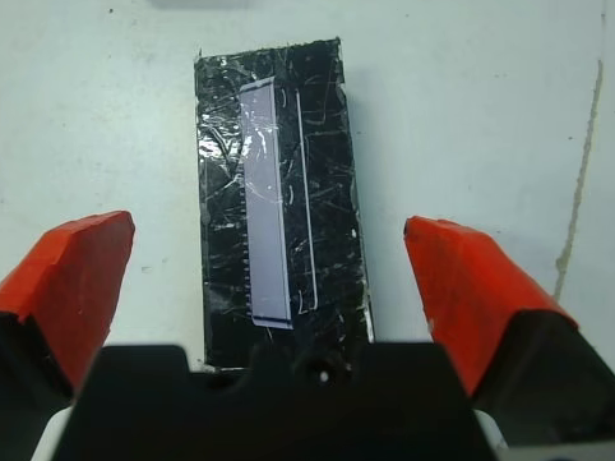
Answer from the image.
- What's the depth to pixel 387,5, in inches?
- 7.1 inches.
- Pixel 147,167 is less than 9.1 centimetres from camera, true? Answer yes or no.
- No.
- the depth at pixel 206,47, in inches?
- 6.9 inches.
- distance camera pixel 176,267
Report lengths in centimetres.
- 15.2 centimetres.
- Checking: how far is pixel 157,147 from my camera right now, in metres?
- 0.165 metres.
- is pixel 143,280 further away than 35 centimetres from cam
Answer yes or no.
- No.
